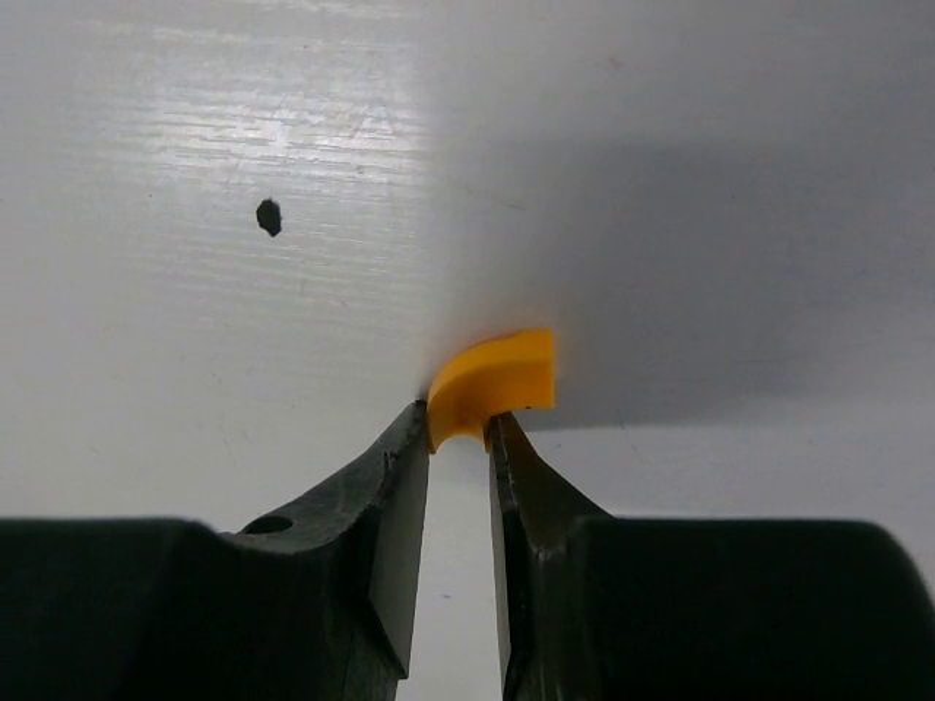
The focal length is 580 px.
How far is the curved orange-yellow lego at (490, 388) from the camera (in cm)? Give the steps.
True span ≈ 3.1 cm
Edges: (426, 406), (552, 372)
Apparent span = √((552 - 426)² + (406 - 372)²) = 131 px
Depth = focal length · true span / apparent span = 580 · 3.1 / 131 = 13.7 cm
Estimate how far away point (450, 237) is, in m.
0.117
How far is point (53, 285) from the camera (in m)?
0.134
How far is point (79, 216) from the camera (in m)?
0.121
